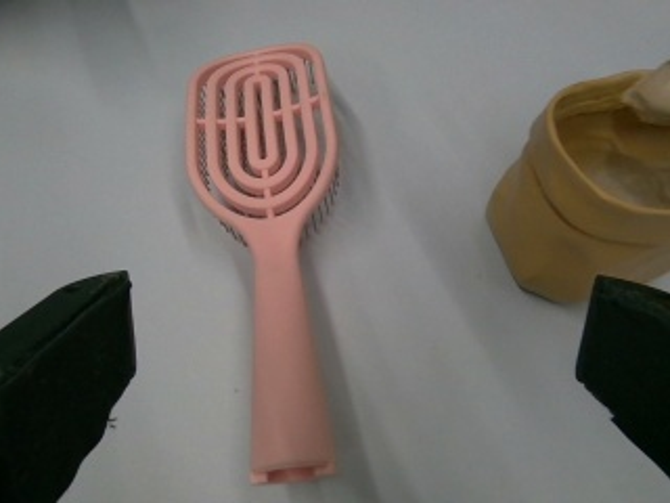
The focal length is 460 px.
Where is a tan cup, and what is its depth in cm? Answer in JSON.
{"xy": [637, 212], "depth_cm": 14.6}
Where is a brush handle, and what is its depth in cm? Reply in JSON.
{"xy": [292, 445], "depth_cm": 15.3}
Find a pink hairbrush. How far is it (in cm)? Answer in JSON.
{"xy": [262, 141], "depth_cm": 22.3}
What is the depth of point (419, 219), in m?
0.235
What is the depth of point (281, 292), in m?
0.190
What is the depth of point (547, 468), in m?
0.180
